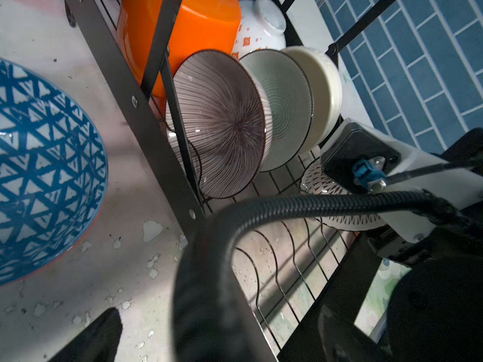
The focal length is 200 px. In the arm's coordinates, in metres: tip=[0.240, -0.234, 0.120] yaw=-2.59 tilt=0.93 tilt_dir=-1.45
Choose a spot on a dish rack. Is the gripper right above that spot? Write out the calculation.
Dish rack: pixel (321, 263)
Going straight down, the gripper lands at: (155, 298)
Error right in the image ≈ 0.228 m
Error up in the image ≈ 0.031 m
Image right, in the arm's axes = (cos(yaw), sin(yaw)) = (cos(-2.59), sin(-2.59)) = (-0.852, -0.524)
Image up, in the arm's axes = (-sin(yaw), cos(yaw)) = (0.524, -0.852)
Move = error right × image right + error up × image up = 0.228 × (-0.852, -0.524) + 0.031 × (0.524, -0.852) = (-0.178, -0.146) m
New position = tip + move = (0.240, -0.234) + (-0.178, -0.146) = (0.062, -0.380) m
Distance to move = √((-0.178)² + (-0.146)²) = 0.230 m
Lined up (within 0.02 m)? 0.230 ≥ 0.02, so no
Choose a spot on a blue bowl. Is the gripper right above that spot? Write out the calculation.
Blue bowl: pixel (21, 157)
Going straight down, the gripper lands at: (155, 298)
Error right in the image ≈ -0.110 m
Error up in the image ≈ 0.092 m
Image right, in the arm's axes = (cos(yaw), sin(yaw)) = (cos(-2.59), sin(-2.59)) = (-0.852, -0.524)
Image up, in the arm's axes = (-sin(yaw), cos(yaw)) = (0.524, -0.852)
Move = error right × image right + error up × image up = -0.110 × (-0.852, -0.524) + 0.092 × (0.524, -0.852) = (0.142, -0.021) m
New position = tip + move = (0.240, -0.234) + (0.142, -0.021) = (0.382, -0.255) m
Distance to move = √(0.142² + (-0.021)²) = 0.144 m
Lined up (within 0.02 m)? 0.144 ≥ 0.02, so no
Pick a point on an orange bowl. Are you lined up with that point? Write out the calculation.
Orange bowl: pixel (206, 25)
Going straight down, the gripper lands at: (155, 298)
Error right in the image ≈ -0.003 m
Error up in the image ≈ 0.196 m
Image right, in the arm's axes = (cos(yaw), sin(yaw)) = (cos(-2.59), sin(-2.59)) = (-0.852, -0.524)
Image up, in the arm's axes = (-sin(yaw), cos(yaw)) = (0.524, -0.852)
Move = error right × image right + error up × image up = -0.003 × (-0.852, -0.524) + 0.196 × (0.524, -0.852) = (0.105, -0.165) m
New position = tip + move = (0.240, -0.234) + (0.105, -0.165) = (0.345, -0.399) m
Distance to move = √(0.105² + (-0.165)²) = 0.196 m
Lined up (within 0.02 m)? 0.196 ≥ 0.02, so no
